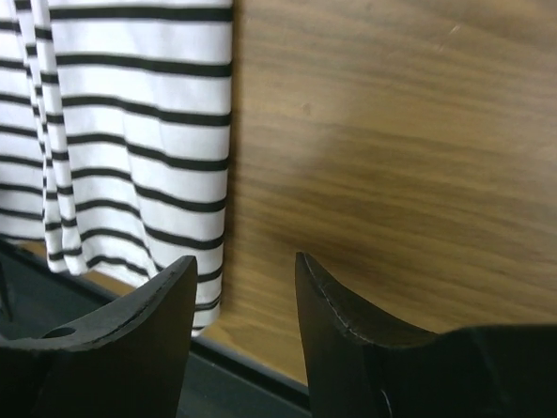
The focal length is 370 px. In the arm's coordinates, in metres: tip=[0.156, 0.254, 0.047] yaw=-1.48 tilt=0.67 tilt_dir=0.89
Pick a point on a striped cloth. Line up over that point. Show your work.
Striped cloth: pixel (94, 89)
Spot straight below the gripper: (270, 240)
Gap right in the image ≈ -0.086 m
Gap up in the image ≈ 0.062 m
Image right, in the arm's axes = (cos(yaw), sin(yaw)) = (cos(-1.48), sin(-1.48)) = (0.091, -0.996)
Image up, in the arm's axes = (-sin(yaw), cos(yaw)) = (0.996, 0.091)
Move = gap right * image right + gap up * image up = -0.086 * (0.091, -0.996) + 0.062 * (0.996, 0.091) = (0.054, 0.091) m
Target = tip + move = (0.156, 0.254) + (0.054, 0.091) = (0.210, 0.345) m
Distance to move = sqrt(0.054^2 + 0.091^2) = 0.106 m
Lined up to begin with (within 0.02 m)? 0.106 >= 0.02, so no
